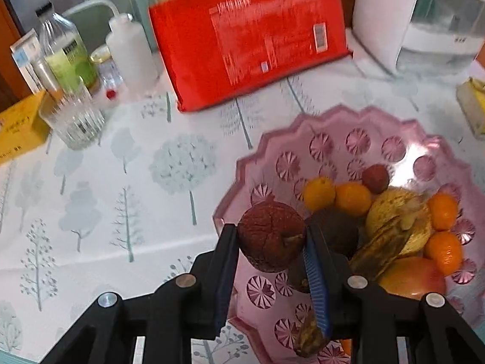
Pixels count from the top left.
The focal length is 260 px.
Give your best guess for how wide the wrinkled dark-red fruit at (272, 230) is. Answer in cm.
3.0 centimetres.
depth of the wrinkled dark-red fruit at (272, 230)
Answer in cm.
10.9 centimetres.
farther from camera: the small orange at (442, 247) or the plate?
The plate.
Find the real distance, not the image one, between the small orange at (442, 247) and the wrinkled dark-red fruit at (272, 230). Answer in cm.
18.6 centimetres.
